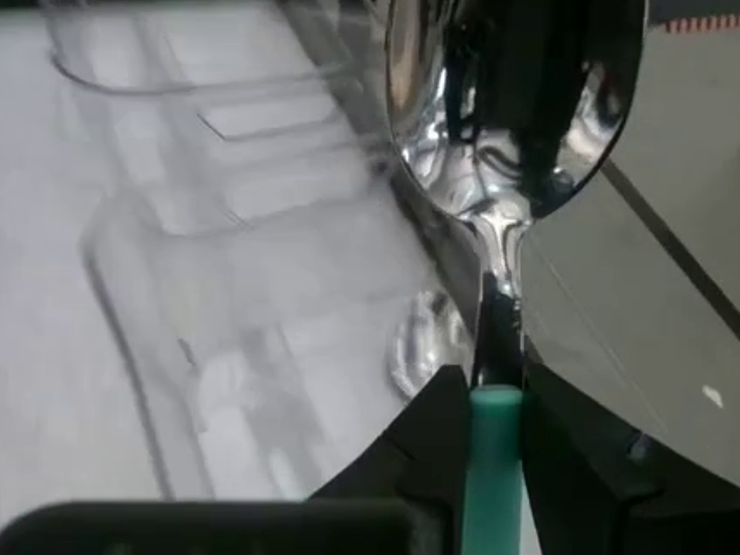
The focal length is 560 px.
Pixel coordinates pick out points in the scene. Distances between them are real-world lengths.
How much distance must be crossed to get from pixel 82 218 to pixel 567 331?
275 mm

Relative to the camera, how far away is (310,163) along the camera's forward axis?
36.7 cm

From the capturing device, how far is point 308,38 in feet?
1.44

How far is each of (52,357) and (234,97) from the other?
204 mm

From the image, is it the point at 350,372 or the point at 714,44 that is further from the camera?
the point at 714,44

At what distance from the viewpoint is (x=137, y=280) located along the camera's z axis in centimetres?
30.5

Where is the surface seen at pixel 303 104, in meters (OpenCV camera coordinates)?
(-0.044, -0.119, 0.397)

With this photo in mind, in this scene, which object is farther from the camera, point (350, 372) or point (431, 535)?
point (350, 372)

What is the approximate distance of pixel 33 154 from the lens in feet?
1.14

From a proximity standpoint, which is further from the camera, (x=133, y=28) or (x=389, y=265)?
(x=133, y=28)

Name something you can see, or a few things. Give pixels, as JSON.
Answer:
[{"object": "teal-handled spoon", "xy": [505, 95]}]

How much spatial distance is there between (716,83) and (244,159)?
2.35m

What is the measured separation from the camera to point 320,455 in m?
0.26

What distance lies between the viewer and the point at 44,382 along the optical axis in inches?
10.62

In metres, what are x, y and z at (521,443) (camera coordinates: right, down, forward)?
(0.026, 0.028, 0.093)

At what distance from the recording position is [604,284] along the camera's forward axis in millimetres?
1440

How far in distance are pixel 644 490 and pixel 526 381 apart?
0.124 feet

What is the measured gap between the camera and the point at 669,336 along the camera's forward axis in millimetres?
1358
